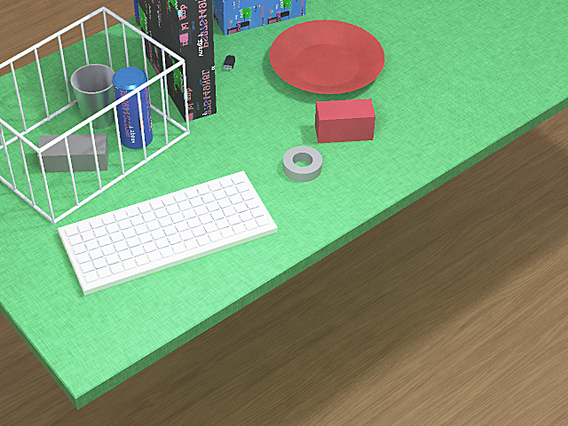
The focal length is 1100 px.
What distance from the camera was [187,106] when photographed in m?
1.791

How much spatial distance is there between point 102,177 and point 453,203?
1075mm

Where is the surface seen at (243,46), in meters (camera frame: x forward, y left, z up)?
(1.950, 0.071, 0.294)

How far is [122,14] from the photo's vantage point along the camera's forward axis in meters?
3.023

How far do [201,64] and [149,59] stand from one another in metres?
0.202

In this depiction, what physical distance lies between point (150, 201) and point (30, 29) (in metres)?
1.463

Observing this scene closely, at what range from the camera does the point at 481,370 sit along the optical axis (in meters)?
2.248

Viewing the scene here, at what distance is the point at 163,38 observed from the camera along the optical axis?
5.827 ft

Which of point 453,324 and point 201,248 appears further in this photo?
point 453,324

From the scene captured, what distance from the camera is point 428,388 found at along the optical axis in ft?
7.273

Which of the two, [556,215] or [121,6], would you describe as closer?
[556,215]

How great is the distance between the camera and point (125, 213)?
1.657 meters

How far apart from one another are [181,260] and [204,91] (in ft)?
1.057

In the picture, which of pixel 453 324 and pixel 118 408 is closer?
pixel 118 408

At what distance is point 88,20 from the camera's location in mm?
3002

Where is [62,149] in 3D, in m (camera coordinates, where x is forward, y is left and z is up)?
(1.715, 0.345, 0.099)

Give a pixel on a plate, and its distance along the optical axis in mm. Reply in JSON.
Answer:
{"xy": [327, 57], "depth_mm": 1927}

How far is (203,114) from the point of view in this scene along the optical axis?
1.819 m
